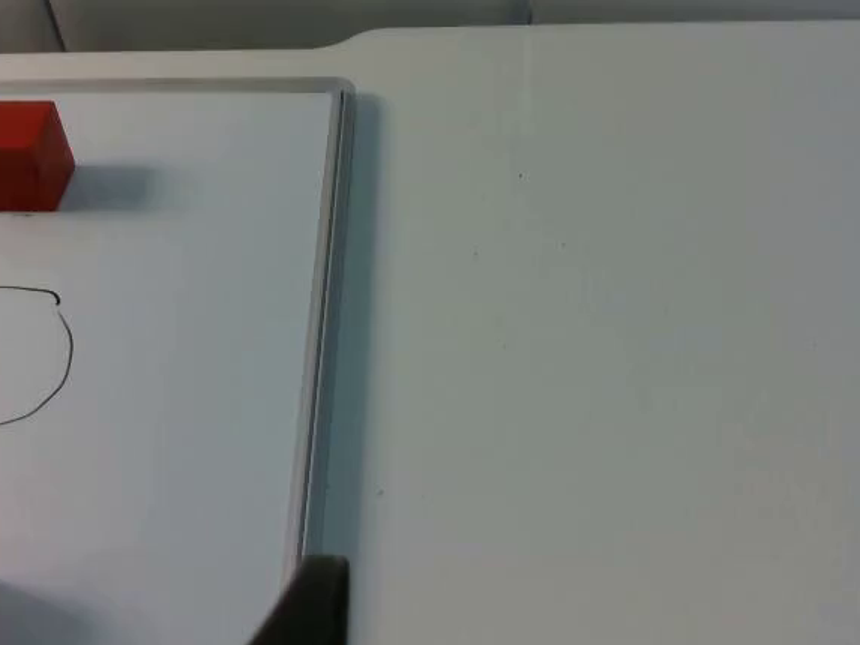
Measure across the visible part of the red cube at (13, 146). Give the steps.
Physical span ≈ 6.7 cm
Opposite edges: (13, 101), (13, 210)
Apparent span = 210 - 101 = 109 px
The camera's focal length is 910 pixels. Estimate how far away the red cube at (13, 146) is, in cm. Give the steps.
Depth = focal length · physical span / apparent span = 910 · 6.7 / 109 = 55.9 cm
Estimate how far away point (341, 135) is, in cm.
62.3
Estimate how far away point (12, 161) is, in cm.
54.9
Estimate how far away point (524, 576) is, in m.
0.410
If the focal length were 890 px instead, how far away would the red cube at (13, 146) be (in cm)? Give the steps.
Depth = focal length · physical span / apparent span = 890 · 6.7 / 109 = 54.7 cm
